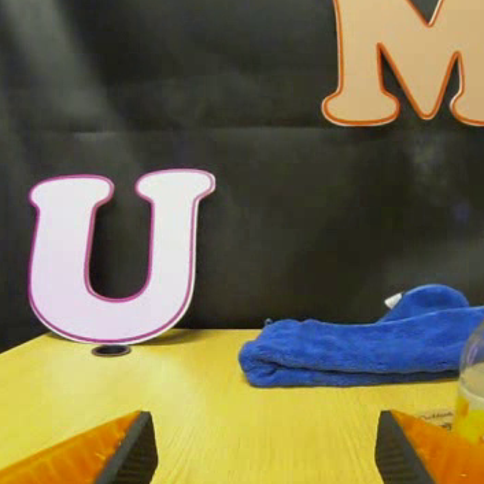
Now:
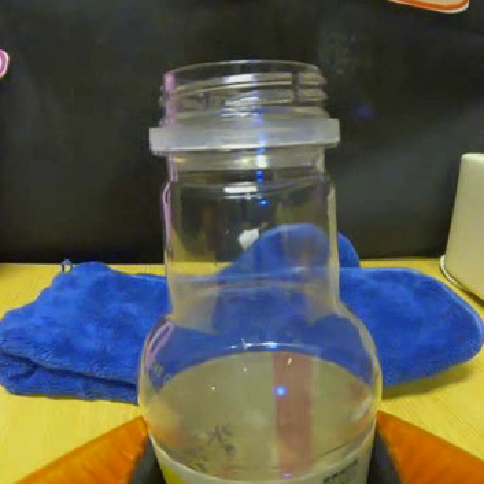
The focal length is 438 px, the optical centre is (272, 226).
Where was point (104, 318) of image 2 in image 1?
[316, 341]
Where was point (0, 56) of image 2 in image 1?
[208, 177]
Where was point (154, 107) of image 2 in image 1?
[323, 213]
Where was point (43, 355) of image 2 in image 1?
[286, 358]
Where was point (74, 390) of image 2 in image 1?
[303, 380]
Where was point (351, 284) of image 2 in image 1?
[469, 316]
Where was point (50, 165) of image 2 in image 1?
[248, 254]
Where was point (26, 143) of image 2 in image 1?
[230, 238]
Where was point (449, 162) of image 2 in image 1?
out of view
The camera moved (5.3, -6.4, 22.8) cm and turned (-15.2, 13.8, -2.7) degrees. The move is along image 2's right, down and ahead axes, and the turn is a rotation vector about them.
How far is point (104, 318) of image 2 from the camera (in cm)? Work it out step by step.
Same point in image 1: (316, 341)
Lens distortion: too large to triangulate
Depth by eye ≈ 32.4 cm
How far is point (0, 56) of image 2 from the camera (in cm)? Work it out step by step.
Same point in image 1: (208, 177)
Lens distortion: too large to triangulate
Depth by eye ≈ 41.5 cm
